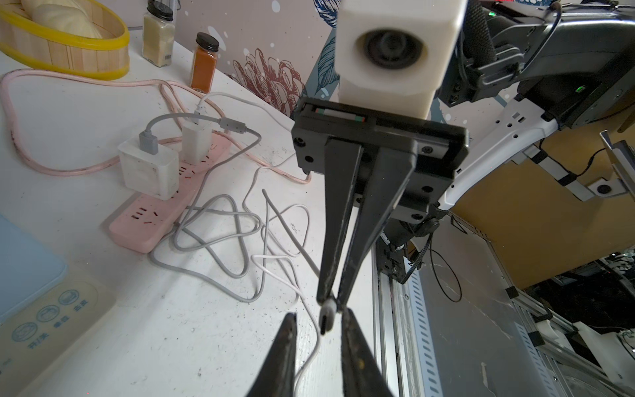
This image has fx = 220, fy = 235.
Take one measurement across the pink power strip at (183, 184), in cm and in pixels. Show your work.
True span: about 22.5 cm
Edge pixels: (122, 245), (228, 140)
Span in the image = sqrt((228 - 122)^2 + (245 - 140)^2) = 149 px
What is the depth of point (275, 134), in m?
0.575
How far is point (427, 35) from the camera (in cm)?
6.4
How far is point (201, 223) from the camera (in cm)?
32.5
